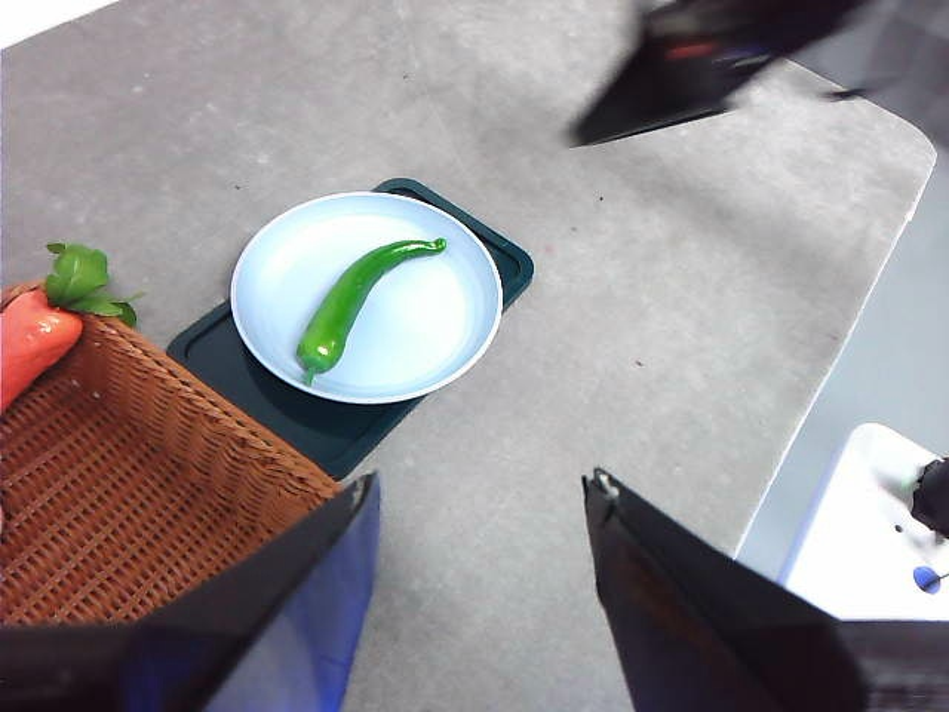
The horizontal offset in the image from the tool tip to the light blue plate at (430, 318) is 0.045 meters to the left.
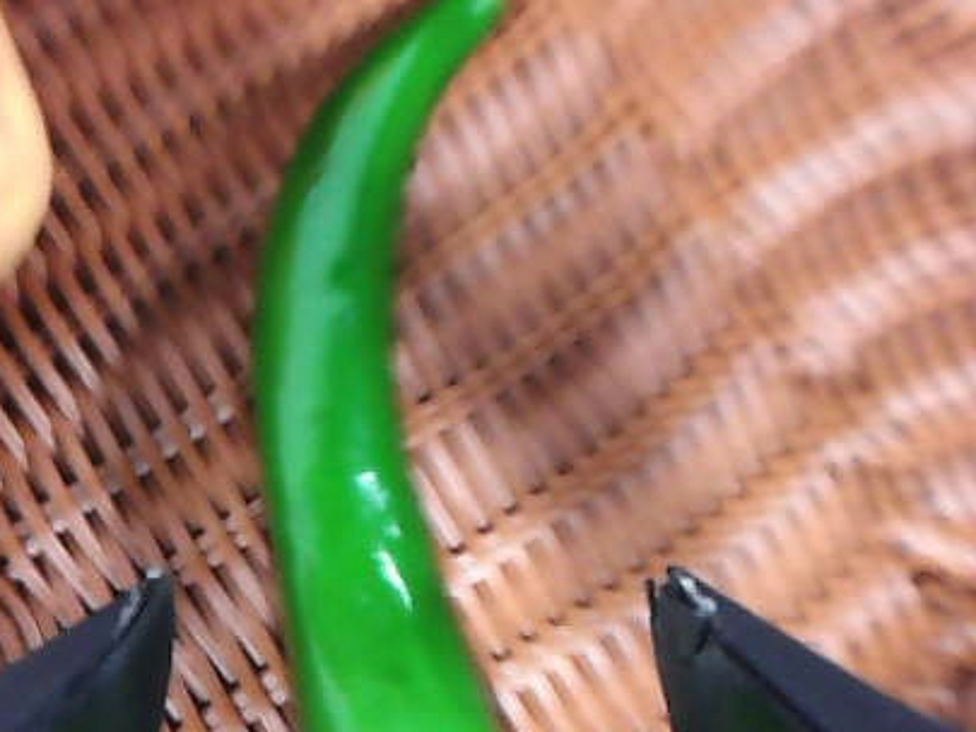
The horizontal offset in the image from the tool tip to the wicker basket at (789, 302) is 0.061 meters to the right.
